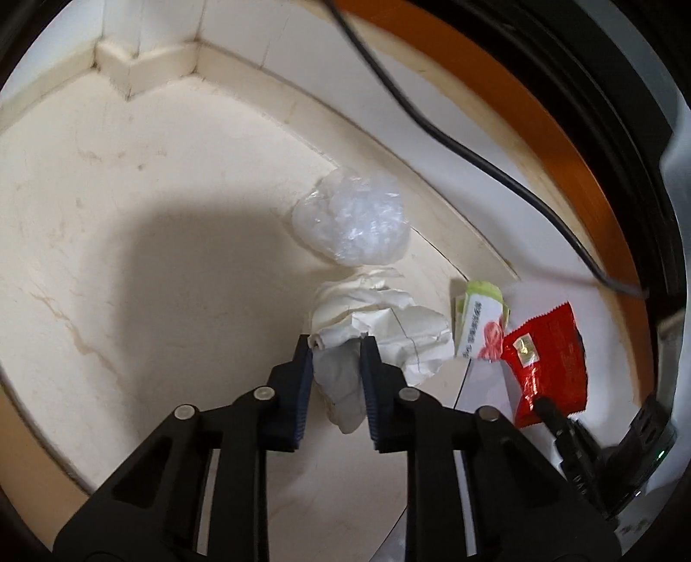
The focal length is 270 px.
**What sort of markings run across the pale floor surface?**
Faint brownish streaks and stains

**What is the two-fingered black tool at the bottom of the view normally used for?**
Gripping and picking up objects

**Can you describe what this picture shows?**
A black gripper reaches toward crumpled white paper on a pale surface, with a ball of clear plastic and a couple of small colourful packets nearby.

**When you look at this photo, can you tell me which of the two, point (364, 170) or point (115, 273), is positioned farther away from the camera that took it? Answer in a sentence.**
Comparing point (364, 170) with point (115, 273), the object at greater depth is point (364, 170).

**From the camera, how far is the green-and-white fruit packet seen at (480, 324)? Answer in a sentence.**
The camera sees the green-and-white fruit packet seen at (480, 324) at a depth of 0.18 m.

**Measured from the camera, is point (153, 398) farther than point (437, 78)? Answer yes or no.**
No.

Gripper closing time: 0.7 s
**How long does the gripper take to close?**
0.7 s

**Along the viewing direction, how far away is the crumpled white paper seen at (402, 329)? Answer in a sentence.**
From where the picture was taken, the crumpled white paper seen at (402, 329) is about 0.12 m away.

